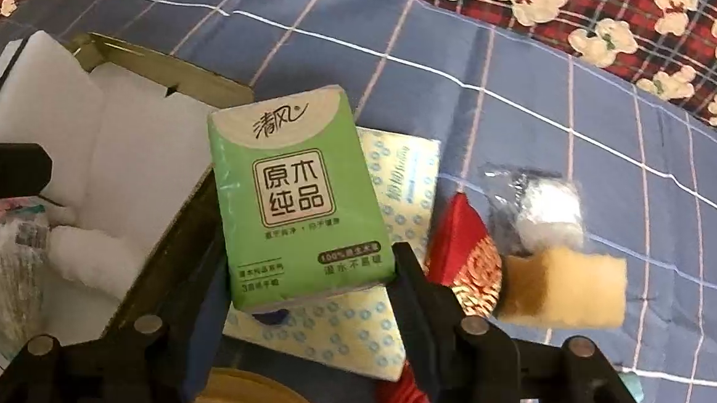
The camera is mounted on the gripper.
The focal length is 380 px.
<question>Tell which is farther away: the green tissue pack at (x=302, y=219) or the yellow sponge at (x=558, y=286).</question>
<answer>The yellow sponge.</answer>
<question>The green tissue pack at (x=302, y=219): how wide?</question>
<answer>46 mm.</answer>
